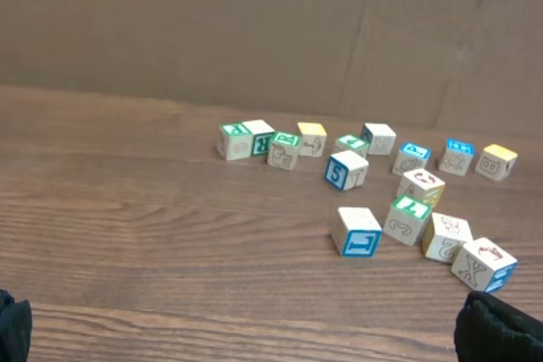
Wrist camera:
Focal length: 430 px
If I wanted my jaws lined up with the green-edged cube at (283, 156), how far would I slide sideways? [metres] right 0.063 metres
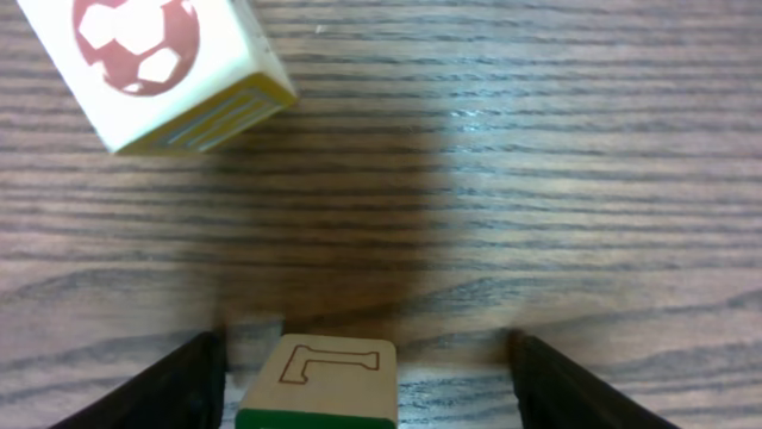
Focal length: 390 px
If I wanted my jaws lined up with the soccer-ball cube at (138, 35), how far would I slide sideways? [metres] left 0.038 metres
